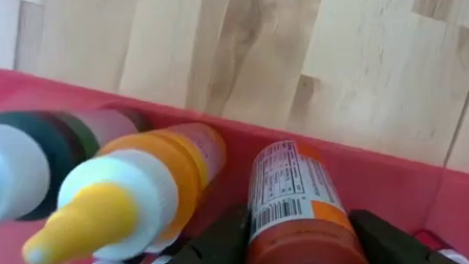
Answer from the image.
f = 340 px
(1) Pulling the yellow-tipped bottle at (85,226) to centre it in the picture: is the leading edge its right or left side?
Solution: right
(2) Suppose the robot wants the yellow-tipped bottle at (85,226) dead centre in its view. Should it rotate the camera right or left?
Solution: left
